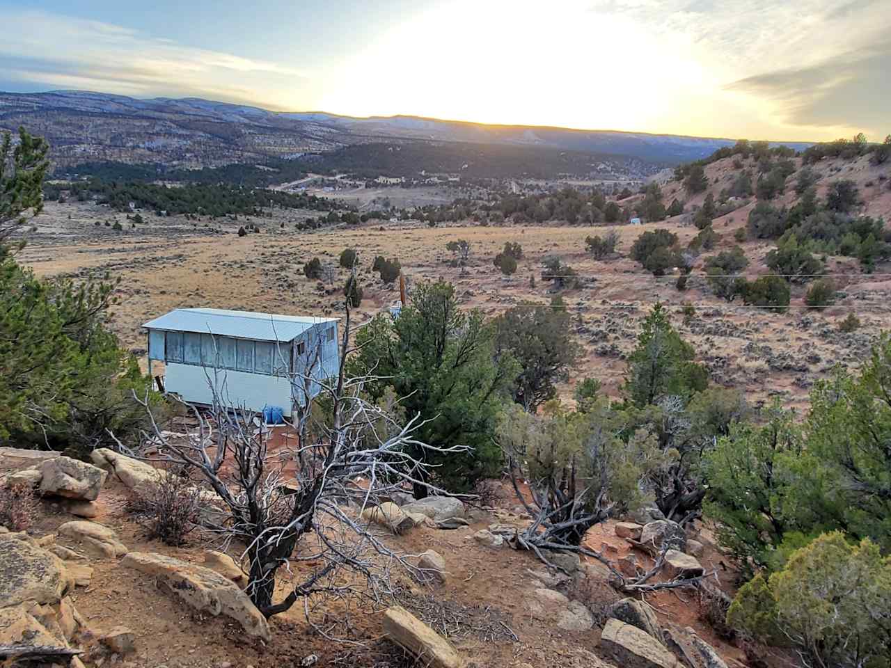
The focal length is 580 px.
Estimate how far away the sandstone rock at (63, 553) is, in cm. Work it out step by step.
Opposite edges: (49, 545), (81, 559)
Physical size ≈ 32.1 cm
Apparent size = √((81 - 49)² + (559 - 545)²) = 35 px
Distance = focal length × physical size / apparent size = 580 × 32.1 / 35 = 531.9 cm
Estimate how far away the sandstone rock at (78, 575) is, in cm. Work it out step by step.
Opposite edges: (66, 569), (93, 570)
Physical size ≈ 23.9 cm
Apparent size = √((93 - 66)² + (570 - 569)²) = 27 px
Distance = focal length × physical size / apparent size = 580 × 23.9 / 27 = 513.4 cm
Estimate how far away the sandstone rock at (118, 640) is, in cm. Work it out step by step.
Opposite edges: (97, 640), (135, 640)
Physical size ≈ 27.8 cm
Apparent size = 135 - 97 = 38 px
Distance = focal length × physical size / apparent size = 580 × 27.8 / 38 = 424.3 cm
